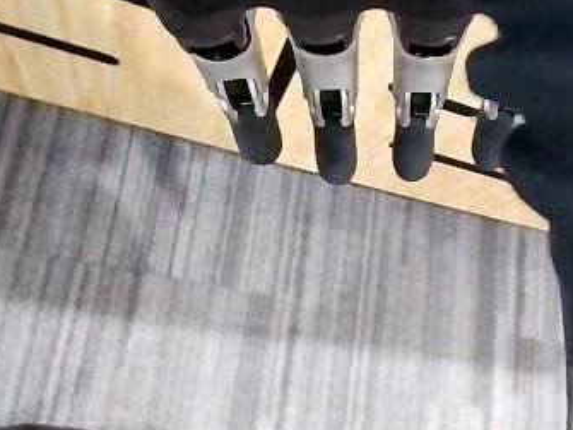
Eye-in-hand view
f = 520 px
Q: dist the point at (315, 398) to the point at (327, 55) in cm? Return JSON.
A: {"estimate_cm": 51.8}
Q: How far into the scene is the point at (496, 98), counting from the camera in cm? Return JSON.
A: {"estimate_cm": 6.6}
Q: Please tell me whether the point at (380, 2) or the point at (327, 55) is farther from the camera. Return JSON.
A: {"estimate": "point at (327, 55)"}
Q: Camera-to-point at (255, 365) range in cm? Return JSON.
A: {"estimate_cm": 58.8}
Q: Straight-line distance, the point at (438, 302) to the point at (380, 2) in cm? Return JSON.
A: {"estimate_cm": 62.6}
